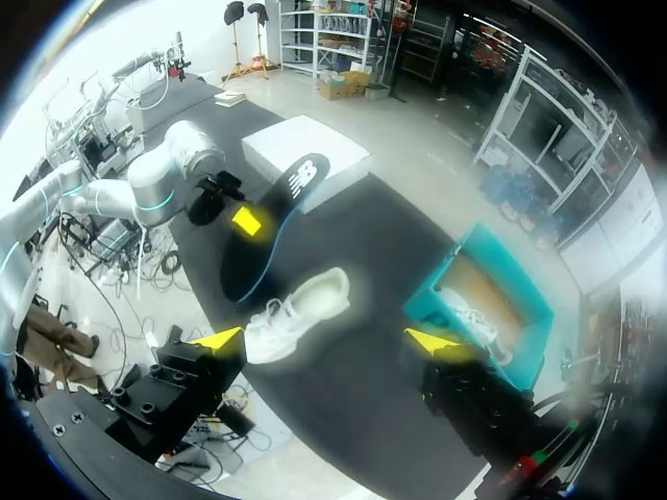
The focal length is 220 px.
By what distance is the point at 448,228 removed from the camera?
1.650 meters

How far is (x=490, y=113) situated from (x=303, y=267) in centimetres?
543.6

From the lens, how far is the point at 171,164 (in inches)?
13.84

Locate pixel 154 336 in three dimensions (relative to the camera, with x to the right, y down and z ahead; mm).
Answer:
(-1177, 578, 1082)

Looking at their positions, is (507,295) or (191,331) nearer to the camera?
(507,295)

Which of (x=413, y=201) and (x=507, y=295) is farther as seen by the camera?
(x=413, y=201)

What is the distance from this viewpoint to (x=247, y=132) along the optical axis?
876 mm

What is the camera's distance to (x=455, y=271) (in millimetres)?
576

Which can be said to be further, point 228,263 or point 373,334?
point 373,334

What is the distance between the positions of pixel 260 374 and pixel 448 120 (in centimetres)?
393.6

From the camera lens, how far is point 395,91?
3110mm

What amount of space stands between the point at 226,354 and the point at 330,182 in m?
0.602

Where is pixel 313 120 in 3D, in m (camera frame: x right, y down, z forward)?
(-0.055, -0.523, 0.759)

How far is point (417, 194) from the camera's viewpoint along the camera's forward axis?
5.941ft

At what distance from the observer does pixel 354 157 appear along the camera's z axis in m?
0.650

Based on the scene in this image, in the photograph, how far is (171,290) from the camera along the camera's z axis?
1.263 metres

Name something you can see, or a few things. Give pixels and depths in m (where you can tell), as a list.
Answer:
- shoe (297, 313)
- teal shoebox (486, 301): 0.532 m
- insole (276, 219): 0.300 m

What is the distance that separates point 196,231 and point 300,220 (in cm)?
34.0
